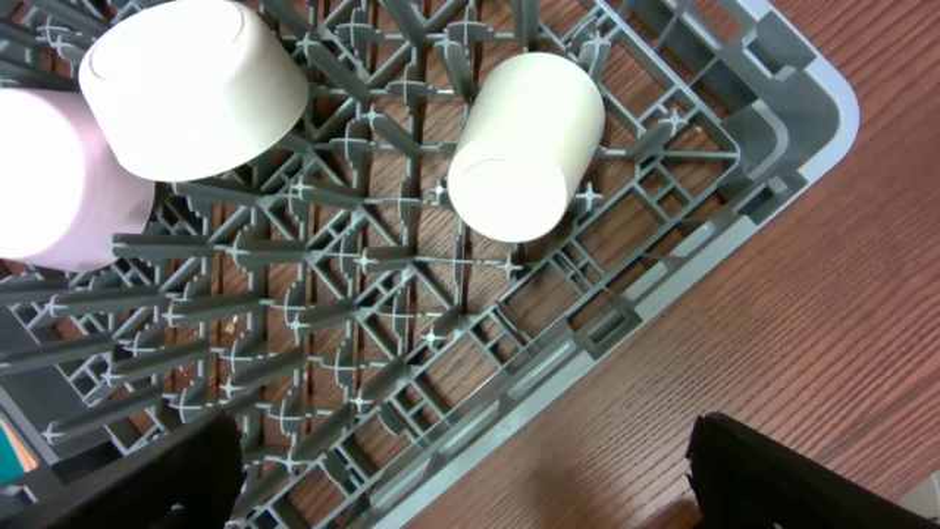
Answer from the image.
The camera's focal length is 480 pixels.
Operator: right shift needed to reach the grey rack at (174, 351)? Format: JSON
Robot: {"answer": false}
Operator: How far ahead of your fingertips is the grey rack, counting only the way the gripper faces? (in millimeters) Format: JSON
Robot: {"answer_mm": 189}
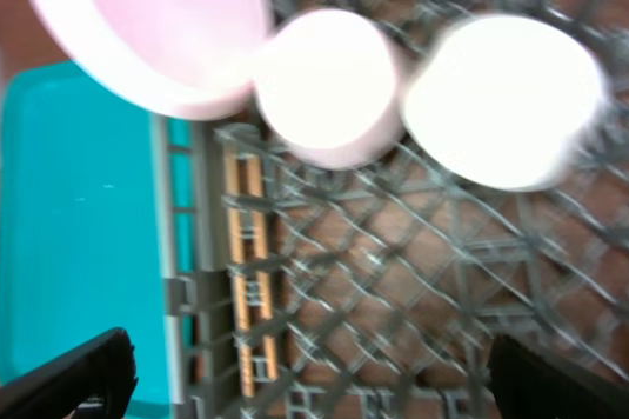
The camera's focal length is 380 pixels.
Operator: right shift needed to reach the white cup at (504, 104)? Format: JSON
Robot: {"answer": true}
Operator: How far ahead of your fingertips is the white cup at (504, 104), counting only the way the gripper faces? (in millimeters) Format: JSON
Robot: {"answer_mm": 147}
